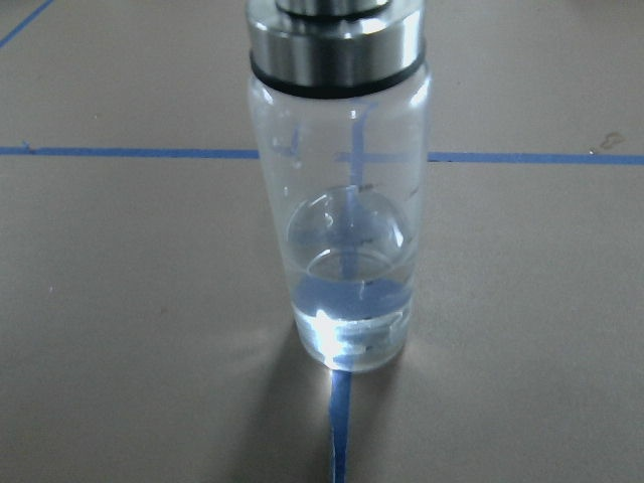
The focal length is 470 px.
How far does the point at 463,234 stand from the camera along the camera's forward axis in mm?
291

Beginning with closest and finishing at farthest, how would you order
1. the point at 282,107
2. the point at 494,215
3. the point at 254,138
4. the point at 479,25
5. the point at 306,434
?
the point at 282,107
the point at 306,434
the point at 494,215
the point at 254,138
the point at 479,25

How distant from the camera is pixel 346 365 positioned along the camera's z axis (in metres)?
0.234

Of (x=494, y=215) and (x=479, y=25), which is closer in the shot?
(x=494, y=215)

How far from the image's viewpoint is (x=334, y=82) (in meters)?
0.140

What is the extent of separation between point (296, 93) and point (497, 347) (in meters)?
0.170

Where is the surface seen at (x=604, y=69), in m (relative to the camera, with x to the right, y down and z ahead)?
(0.243, -0.147, 0.400)

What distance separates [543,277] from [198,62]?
362 mm

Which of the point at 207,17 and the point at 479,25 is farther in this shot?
the point at 207,17

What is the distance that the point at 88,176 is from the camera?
1.144 feet

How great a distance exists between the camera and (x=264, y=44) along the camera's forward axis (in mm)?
139

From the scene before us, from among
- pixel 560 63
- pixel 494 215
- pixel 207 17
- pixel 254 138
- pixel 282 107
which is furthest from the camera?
pixel 207 17

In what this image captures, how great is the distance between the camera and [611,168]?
12.63 inches

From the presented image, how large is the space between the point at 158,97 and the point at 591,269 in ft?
1.195

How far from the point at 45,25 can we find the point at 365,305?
536 millimetres

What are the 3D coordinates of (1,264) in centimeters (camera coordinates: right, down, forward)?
(-20.7, 1.6, 29.8)

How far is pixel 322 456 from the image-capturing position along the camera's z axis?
21.1 cm

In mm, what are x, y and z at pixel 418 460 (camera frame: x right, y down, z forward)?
(42, 98, 208)

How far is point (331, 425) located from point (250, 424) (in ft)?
0.128

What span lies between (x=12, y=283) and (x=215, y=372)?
0.493 feet

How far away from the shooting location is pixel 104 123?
0.393 metres

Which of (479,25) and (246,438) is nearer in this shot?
(246,438)

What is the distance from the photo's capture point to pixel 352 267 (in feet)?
0.629
